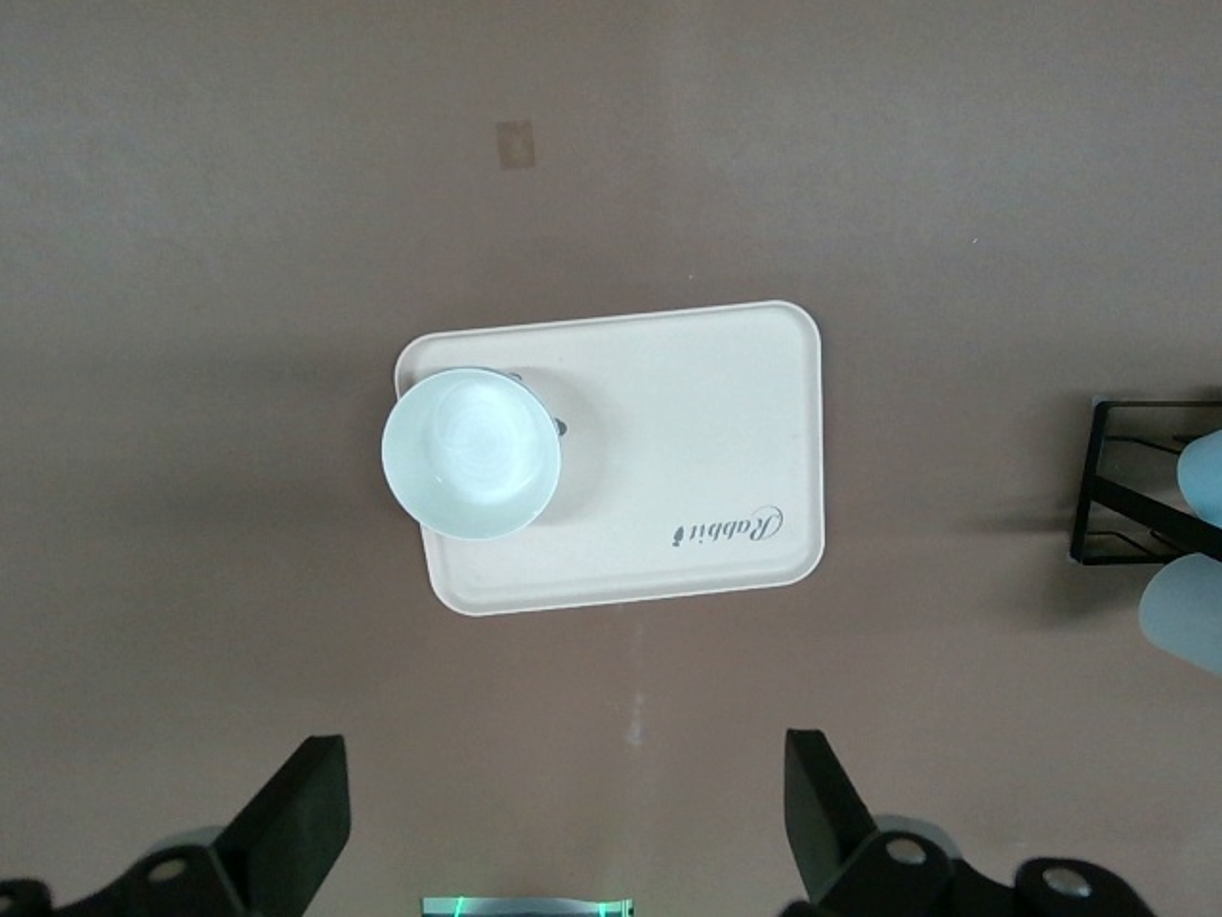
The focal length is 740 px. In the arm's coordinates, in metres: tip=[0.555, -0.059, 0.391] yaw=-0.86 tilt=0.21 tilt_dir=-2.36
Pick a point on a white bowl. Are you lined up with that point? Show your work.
White bowl: at (472, 438)
Going straight down, the gripper lands at: (594, 392)
Error right in the image ~ -0.089 m
Error up in the image ~ -0.028 m
Image right, in the arm's axes = (cos(yaw), sin(yaw)) = (cos(-0.86), sin(-0.86)) = (0.652, -0.758)
Image up, in the arm's axes = (-sin(yaw), cos(yaw)) = (0.758, 0.652)
Move = error right * image right + error up * image up = -0.089 * (0.652, -0.758) + (-0.028) * (0.758, 0.652) = (-0.079, 0.049) m
Goal = tip + move = (0.555, -0.059) + (-0.079, 0.049) = (0.476, -0.010) m
Distance to move = sqrt((-0.079)**2 + 0.049**2) = 0.093 m
Lined up (within 0.02 m)? 0.093 >= 0.02, so no
